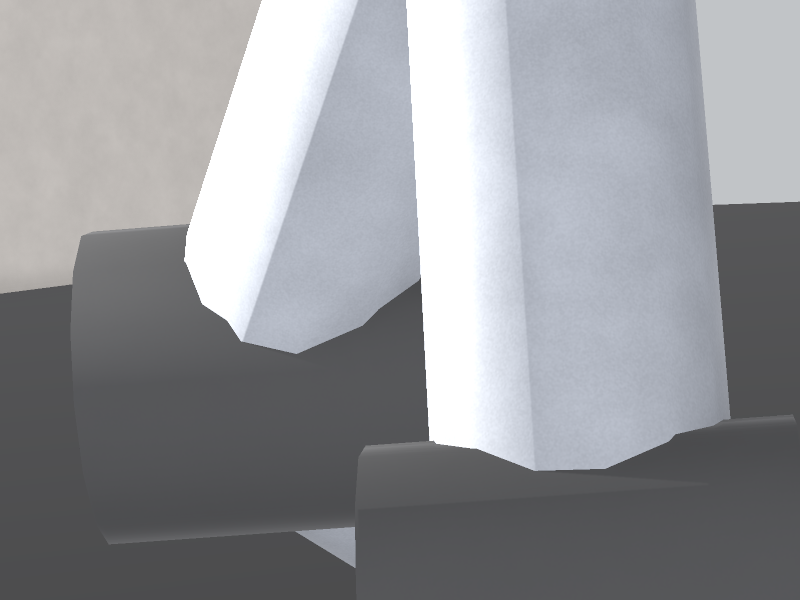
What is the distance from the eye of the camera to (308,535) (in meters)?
1.001

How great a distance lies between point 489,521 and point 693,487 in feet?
0.155

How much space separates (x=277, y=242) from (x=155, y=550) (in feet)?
3.672

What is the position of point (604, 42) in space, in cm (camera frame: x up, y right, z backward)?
(6.2, 5.0, -78.6)

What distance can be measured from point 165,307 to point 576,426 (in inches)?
8.61

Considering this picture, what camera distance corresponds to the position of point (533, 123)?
2.555 feet

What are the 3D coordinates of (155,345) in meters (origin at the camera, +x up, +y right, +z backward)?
(-0.013, -0.071, -0.938)

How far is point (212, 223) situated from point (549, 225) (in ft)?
0.617

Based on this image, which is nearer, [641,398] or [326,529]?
[641,398]

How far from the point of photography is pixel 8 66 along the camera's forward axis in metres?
4.989

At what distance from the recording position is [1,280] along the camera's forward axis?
497.8 cm

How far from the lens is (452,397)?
0.775 metres

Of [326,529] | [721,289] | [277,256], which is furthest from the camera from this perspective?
[721,289]

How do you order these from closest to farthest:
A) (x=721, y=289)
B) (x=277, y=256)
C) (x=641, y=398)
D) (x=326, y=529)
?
(x=641, y=398) < (x=277, y=256) < (x=326, y=529) < (x=721, y=289)

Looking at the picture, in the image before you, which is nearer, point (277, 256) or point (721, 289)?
point (277, 256)

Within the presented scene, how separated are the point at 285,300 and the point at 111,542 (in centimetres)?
10.3

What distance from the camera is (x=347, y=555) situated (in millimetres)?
1011

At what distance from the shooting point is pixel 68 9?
5069 millimetres

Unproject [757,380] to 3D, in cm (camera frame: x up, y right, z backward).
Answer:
(-6.8, 30.3, -275.3)

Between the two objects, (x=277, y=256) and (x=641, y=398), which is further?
(x=277, y=256)

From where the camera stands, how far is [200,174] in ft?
17.226

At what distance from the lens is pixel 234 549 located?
78.51 inches

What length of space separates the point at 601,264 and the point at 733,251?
149.65 inches
